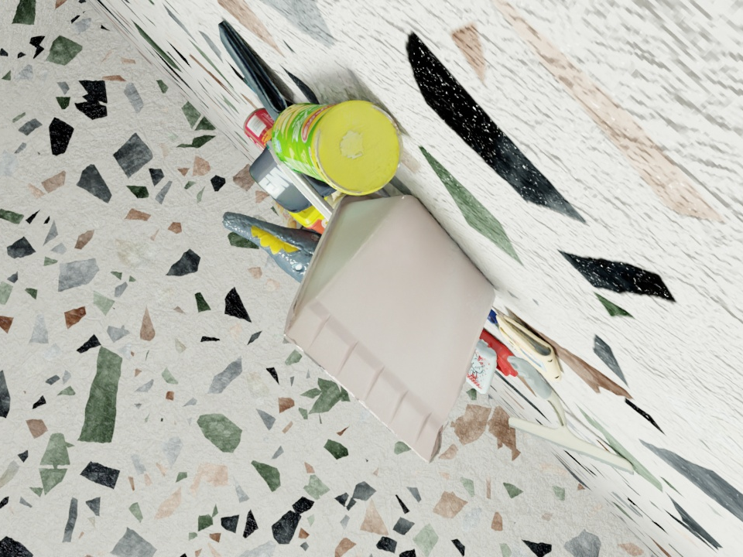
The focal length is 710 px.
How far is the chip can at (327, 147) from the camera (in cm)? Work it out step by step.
Opposite edges: (270, 146), (401, 146)
Actual size parallel to the image plane ≈ 11.7 cm
Size in pixels = 401 − 270 = 131 px
Distance from the camera = focal length × actual size / size in pixels = 710 × 11.7 / 131 = 63.4 cm
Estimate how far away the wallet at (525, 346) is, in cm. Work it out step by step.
Opposite edges: (497, 322), (562, 372)
Actual size parallel to the image plane ≈ 10.0 cm
Size in pixels = √((562 − 497)² + (372 − 322)²) = 82 px
Distance from the camera = focal length × actual size / size in pixels = 710 × 10.0 / 82 = 86.6 cm
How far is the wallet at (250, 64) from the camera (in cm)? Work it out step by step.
Opposite edges: (220, 22), (281, 112)
Actual size parallel to the image plane ≈ 12.8 cm
Size in pixels = √((281 − 220)² + (112 − 22)²) = 109 px
Distance from the camera = focal length × actual size / size in pixels = 710 × 12.8 / 109 = 83.4 cm
